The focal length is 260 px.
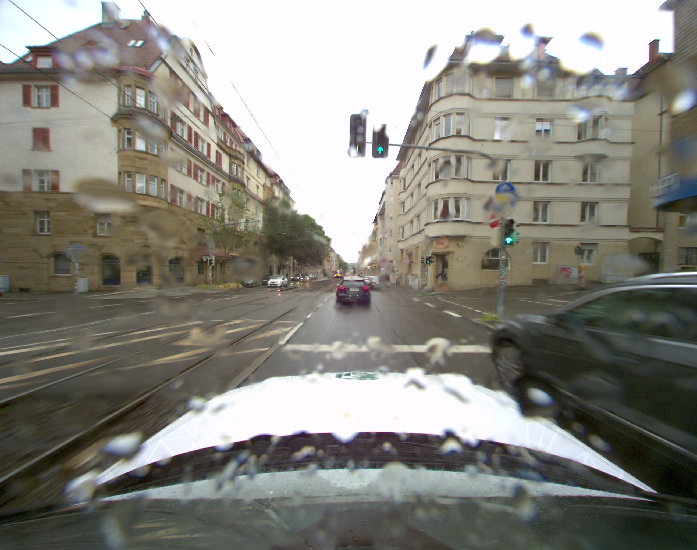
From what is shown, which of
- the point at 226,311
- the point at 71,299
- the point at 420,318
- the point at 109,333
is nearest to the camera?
the point at 109,333

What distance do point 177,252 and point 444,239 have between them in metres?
23.8

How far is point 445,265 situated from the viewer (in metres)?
25.3

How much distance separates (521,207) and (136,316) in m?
24.5

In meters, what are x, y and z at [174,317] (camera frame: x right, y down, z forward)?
(-5.89, 1.42, 8.59)

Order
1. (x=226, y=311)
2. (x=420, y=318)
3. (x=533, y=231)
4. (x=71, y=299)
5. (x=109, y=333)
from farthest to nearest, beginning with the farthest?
1. (x=533, y=231)
2. (x=71, y=299)
3. (x=226, y=311)
4. (x=420, y=318)
5. (x=109, y=333)

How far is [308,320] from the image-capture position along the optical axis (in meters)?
8.56

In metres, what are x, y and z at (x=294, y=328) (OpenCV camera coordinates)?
(-1.65, 1.51, 7.25)

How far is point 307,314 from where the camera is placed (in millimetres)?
9899

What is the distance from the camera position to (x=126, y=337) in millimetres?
5830

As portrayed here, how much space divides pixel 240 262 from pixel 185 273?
12122mm

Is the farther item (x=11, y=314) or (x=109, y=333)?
(x=11, y=314)

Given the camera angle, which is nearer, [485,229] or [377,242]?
[485,229]

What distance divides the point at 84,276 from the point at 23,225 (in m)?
6.16

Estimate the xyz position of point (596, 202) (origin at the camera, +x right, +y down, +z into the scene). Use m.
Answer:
(19.27, -5.58, 20.66)

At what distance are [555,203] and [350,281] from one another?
1867 cm

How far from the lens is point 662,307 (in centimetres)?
181

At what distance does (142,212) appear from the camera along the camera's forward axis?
20.3 metres

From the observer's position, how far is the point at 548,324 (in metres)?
2.73

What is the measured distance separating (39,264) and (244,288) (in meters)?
15.1

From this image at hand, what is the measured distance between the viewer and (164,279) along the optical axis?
22.6 m

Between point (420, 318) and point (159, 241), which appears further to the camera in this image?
point (159, 241)

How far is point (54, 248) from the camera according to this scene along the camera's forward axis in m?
20.5
